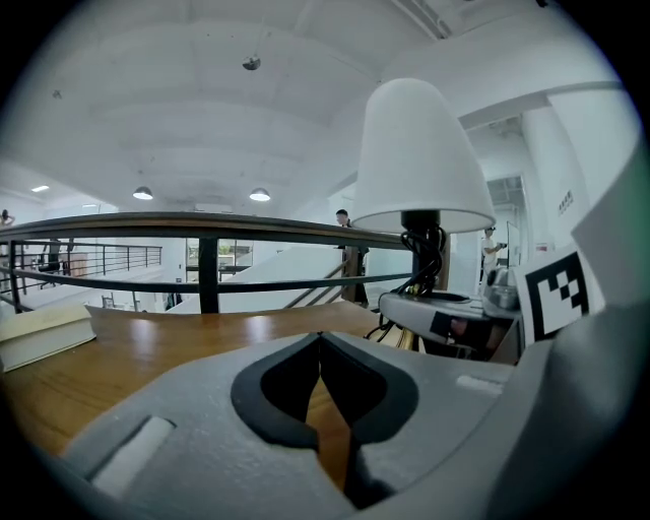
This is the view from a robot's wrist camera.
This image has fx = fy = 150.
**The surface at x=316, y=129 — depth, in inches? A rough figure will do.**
~114 in

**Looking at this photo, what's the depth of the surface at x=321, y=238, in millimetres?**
~608 mm

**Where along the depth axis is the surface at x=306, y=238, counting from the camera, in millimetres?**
~579 mm

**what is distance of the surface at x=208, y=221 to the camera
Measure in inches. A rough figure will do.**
~16 in

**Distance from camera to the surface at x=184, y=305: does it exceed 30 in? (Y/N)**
Y

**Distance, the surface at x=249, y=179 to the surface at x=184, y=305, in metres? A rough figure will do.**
~4.66 m

